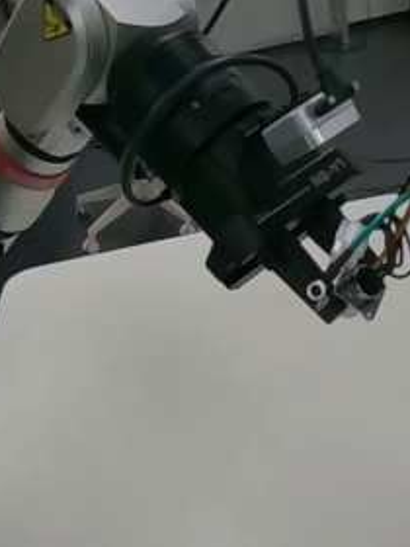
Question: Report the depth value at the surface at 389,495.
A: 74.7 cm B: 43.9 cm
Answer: A

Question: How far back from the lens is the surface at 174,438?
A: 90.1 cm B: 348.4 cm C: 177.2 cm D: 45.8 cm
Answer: A

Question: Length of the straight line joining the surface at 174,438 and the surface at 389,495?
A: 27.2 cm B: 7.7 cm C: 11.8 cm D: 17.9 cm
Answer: A

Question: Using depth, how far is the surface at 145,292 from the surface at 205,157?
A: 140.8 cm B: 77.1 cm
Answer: B

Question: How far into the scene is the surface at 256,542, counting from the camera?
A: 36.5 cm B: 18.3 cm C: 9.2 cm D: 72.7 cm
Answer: D

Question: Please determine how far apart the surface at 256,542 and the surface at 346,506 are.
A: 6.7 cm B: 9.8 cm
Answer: B

